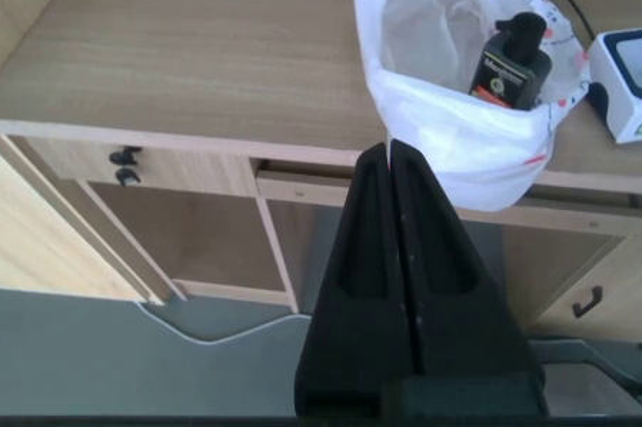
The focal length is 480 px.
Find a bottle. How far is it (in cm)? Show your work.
Location: (515, 64)
Endpoints: (483, 48), (550, 70)
Apparent span = √((550 - 483)² + (70 - 48)²) = 71 px
Real span ≈ 6.2 cm
Depth = focal length × real span / apparent span = 480 × 6.2 / 71 = 41.9 cm
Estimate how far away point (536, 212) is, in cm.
56.4
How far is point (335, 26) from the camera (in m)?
0.59
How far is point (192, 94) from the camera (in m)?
0.52
